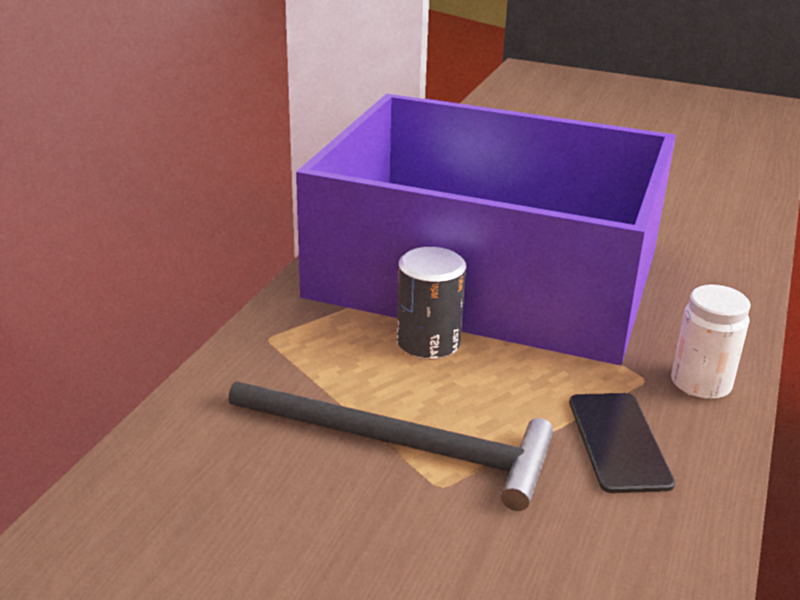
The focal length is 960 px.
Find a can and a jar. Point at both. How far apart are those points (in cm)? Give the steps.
Can: pixel (430, 302), depth ~ 105.1 cm
Jar: pixel (710, 341), depth ~ 100.1 cm
Gap in the image plane ~ 29.2 cm
Depth gap = 105.1 - 100.1 = 5.0 cm
Total distance = sqrt(gap in the image plane**2 + depth gap**2) = sqrt(29.2**2 + 5.0**2) = 29.6 cm
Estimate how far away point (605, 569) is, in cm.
82.9
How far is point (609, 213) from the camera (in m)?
1.321
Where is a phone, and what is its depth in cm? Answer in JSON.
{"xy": [620, 443], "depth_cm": 96.2}
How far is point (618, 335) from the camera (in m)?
1.076
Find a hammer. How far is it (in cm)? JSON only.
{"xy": [414, 436], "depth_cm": 94.4}
